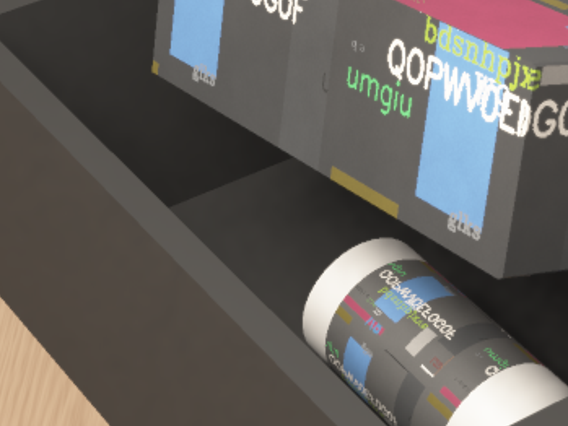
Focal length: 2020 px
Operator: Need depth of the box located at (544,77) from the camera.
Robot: 560 mm
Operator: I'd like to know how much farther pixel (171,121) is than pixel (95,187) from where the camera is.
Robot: 152 mm
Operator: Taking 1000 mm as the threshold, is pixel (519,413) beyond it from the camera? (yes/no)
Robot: no
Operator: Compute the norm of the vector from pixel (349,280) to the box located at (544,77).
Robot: 179 mm
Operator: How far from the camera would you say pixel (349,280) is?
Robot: 720 mm
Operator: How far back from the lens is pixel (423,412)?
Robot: 682 mm
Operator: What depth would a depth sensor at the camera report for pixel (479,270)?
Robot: 799 mm
